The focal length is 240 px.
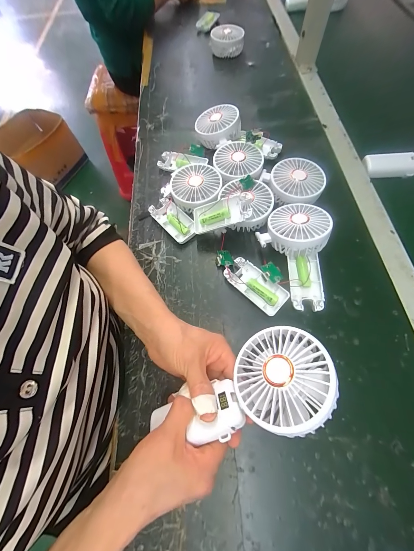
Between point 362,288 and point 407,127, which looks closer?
point 362,288

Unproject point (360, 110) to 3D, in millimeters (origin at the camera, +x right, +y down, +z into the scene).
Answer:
(523, -561, 747)

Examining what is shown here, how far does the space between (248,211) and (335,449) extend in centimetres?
30.0

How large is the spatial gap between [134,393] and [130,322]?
9.9 centimetres

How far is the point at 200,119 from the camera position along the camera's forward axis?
17.67 inches

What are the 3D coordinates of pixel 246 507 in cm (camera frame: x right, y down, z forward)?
(4.3, 24.3, 26.4)

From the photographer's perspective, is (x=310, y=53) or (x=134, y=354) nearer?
(x=134, y=354)

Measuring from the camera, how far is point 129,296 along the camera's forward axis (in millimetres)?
286

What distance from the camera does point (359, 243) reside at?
14.30 inches

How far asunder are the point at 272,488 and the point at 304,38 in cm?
84.3

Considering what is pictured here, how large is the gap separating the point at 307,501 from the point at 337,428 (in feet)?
0.257

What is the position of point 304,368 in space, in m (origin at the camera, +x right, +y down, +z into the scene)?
(0.082, 0.077, 0.199)

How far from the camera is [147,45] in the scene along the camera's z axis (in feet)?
2.176

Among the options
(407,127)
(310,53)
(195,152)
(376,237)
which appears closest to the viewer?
(376,237)

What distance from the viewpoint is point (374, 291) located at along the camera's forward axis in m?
0.332

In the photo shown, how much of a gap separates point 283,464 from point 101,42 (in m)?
1.154

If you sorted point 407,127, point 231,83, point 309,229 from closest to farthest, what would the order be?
point 309,229 < point 231,83 < point 407,127

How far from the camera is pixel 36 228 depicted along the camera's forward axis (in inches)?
7.79

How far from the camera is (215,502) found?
26.7 centimetres

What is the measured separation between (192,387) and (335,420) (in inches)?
7.37

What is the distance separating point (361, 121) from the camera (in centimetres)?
76.2

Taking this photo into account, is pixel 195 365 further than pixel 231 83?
No

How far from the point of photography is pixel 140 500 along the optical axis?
18.6 cm
